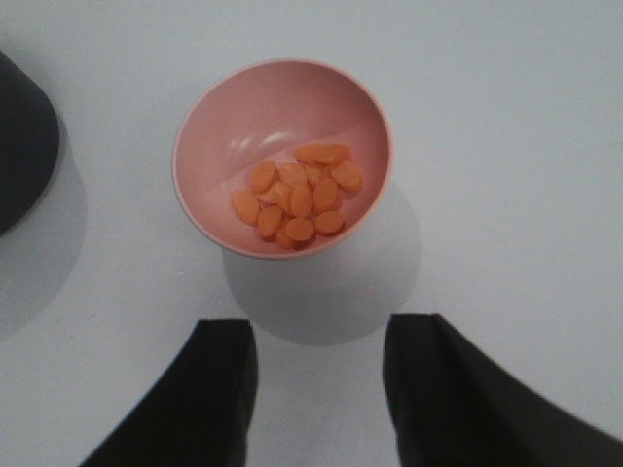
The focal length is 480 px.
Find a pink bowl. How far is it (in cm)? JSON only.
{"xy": [277, 106], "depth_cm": 33.4}
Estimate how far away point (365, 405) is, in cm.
29.4
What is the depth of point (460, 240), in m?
0.323
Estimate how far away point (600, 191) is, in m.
0.327
